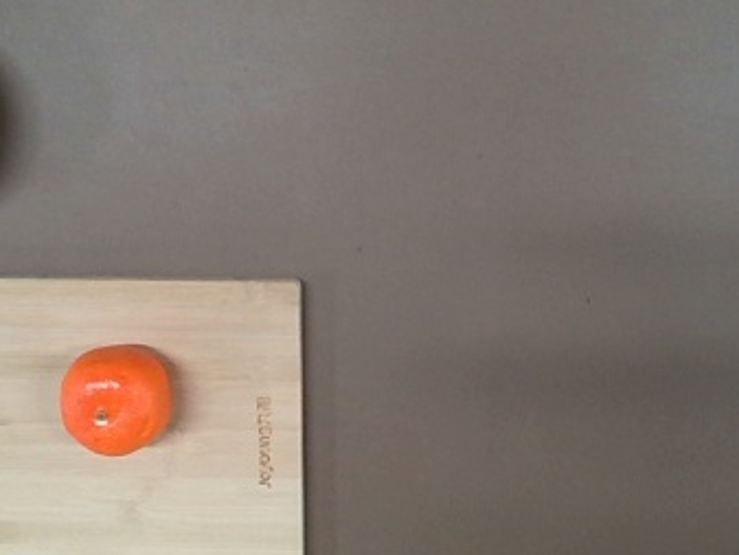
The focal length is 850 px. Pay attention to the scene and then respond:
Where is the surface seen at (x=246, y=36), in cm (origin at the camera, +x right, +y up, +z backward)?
(-8.5, 16.6, -58.5)

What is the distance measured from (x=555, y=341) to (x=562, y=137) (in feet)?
0.475

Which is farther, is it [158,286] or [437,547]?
[437,547]

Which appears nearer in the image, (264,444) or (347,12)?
(347,12)

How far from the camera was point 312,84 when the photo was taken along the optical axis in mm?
590

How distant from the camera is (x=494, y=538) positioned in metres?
0.640

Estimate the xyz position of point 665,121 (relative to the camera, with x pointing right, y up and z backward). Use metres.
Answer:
(0.204, 0.107, -0.589)

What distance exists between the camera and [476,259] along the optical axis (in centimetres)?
60.7

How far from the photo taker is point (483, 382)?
621 mm

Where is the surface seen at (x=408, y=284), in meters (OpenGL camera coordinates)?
(0.028, -0.005, -0.611)

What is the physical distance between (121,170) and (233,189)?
81mm

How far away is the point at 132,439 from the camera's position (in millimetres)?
567

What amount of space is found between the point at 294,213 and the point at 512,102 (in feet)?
0.556

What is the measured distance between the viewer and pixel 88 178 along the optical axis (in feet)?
1.978

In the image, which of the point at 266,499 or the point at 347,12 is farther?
the point at 266,499

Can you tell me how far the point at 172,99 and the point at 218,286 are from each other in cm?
13.4

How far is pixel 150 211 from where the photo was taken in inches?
23.85

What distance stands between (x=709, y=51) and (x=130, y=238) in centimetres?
42.3

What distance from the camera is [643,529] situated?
0.637 metres

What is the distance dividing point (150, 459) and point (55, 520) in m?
0.090

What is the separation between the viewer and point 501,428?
2.054ft
